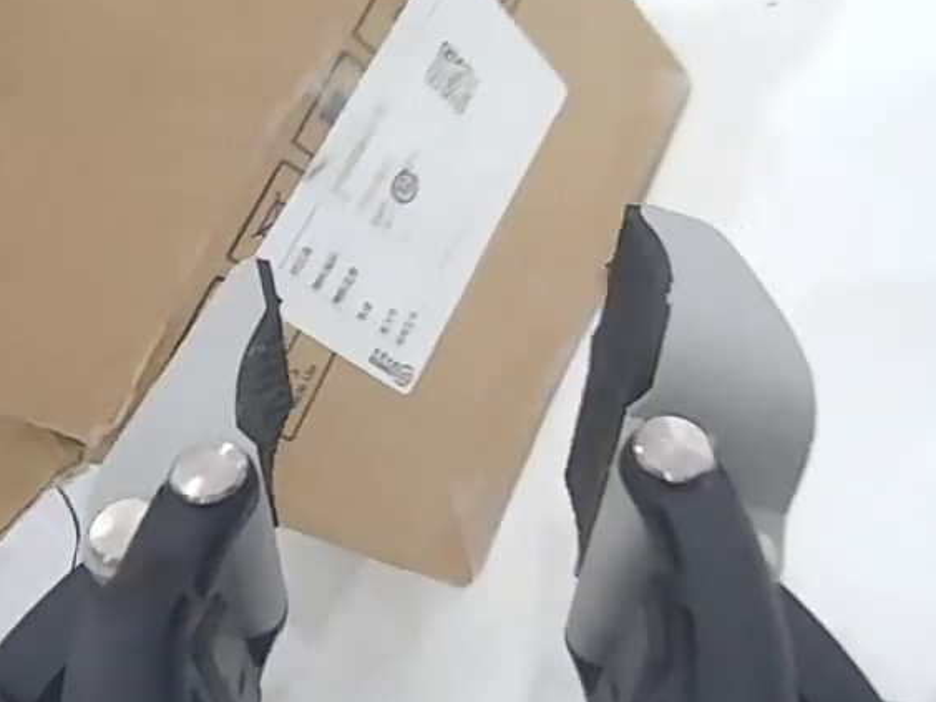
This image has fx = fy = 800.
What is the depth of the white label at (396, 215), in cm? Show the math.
Actual size ≈ 12.6 cm
Edge pixels: (322, 342), (512, 19)
Size in the image = √((512 − 322)² + (342 − 19)²) = 375 px
Depth = focal length × actual size ÷ size in the image = 800 × 12.6 ÷ 375 = 26.9 cm
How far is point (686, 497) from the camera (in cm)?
7.8
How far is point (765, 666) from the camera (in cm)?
6.5
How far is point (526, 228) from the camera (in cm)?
28.8
